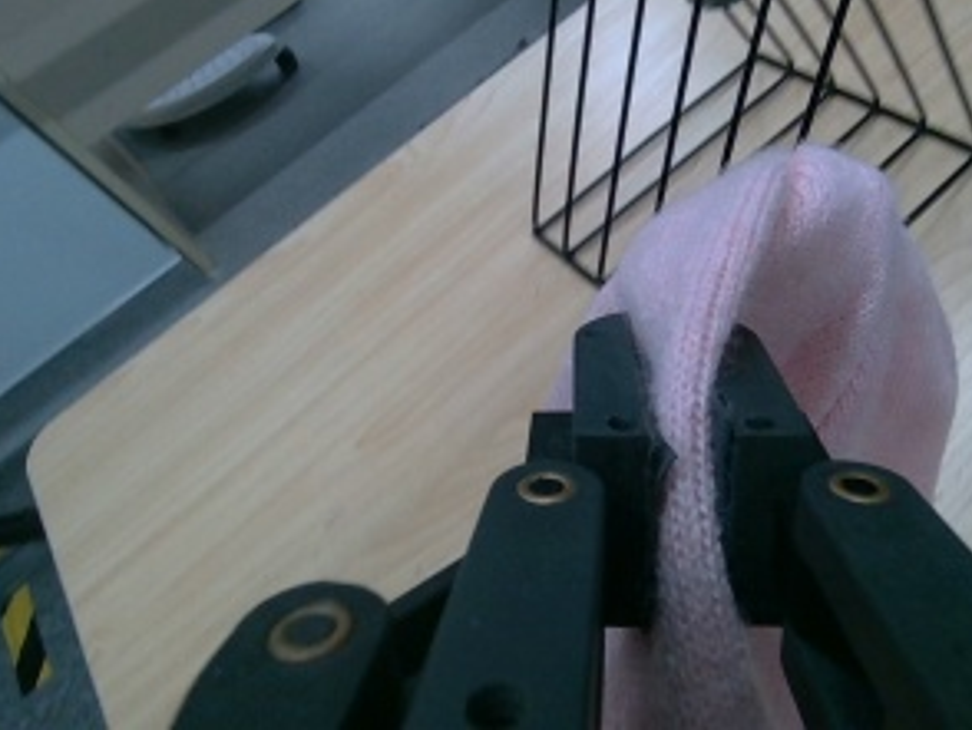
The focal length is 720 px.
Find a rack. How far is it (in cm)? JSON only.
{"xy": [719, 37], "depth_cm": 48.3}
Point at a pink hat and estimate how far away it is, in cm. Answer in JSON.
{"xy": [851, 308], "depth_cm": 12.9}
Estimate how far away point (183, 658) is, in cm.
33.6
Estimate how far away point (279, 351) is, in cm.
42.8
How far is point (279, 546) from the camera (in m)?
0.35
